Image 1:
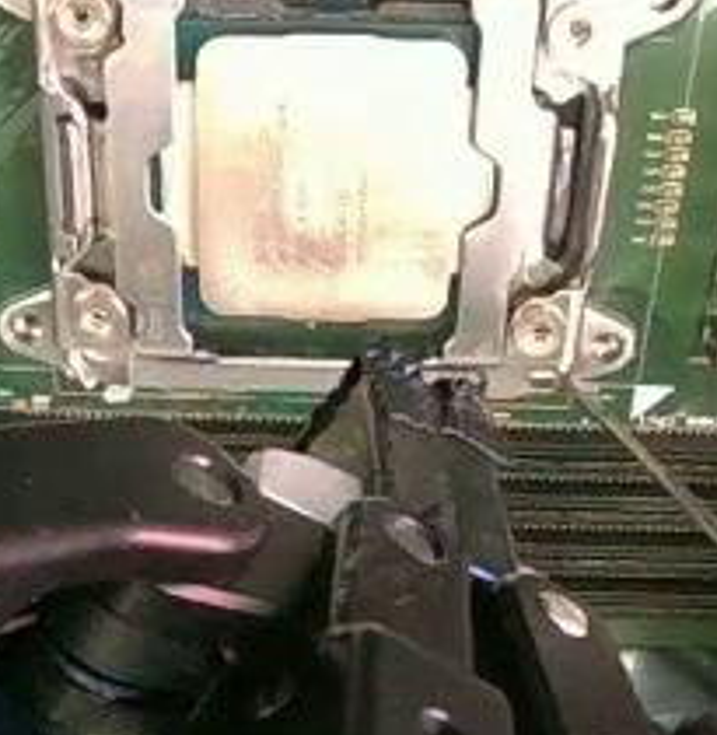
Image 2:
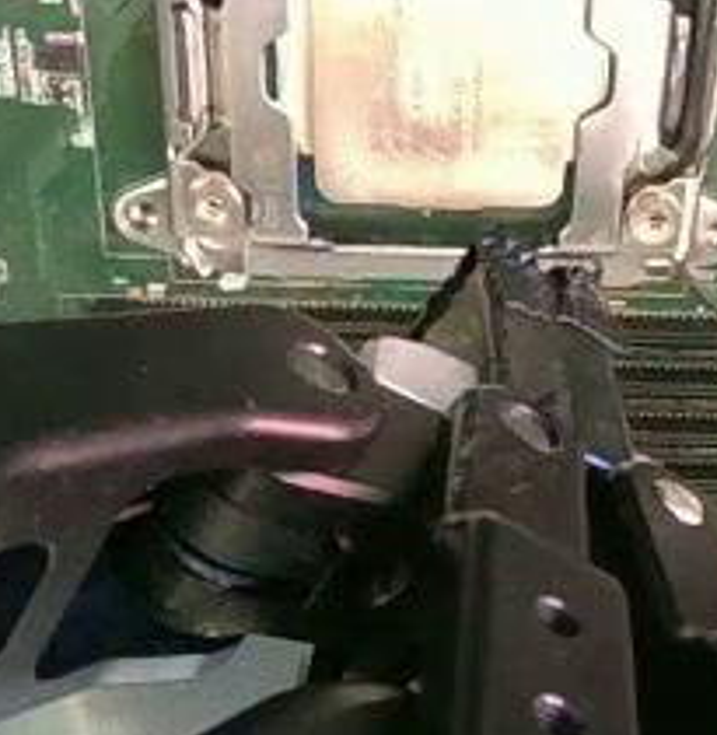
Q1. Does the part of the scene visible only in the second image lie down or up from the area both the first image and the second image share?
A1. down

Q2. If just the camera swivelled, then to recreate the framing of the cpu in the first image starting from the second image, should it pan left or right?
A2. right

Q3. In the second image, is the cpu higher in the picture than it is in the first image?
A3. yes

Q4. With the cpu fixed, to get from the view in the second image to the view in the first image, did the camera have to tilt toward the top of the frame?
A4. yes

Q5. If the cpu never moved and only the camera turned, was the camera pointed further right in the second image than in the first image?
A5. no

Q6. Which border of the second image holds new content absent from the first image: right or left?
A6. left

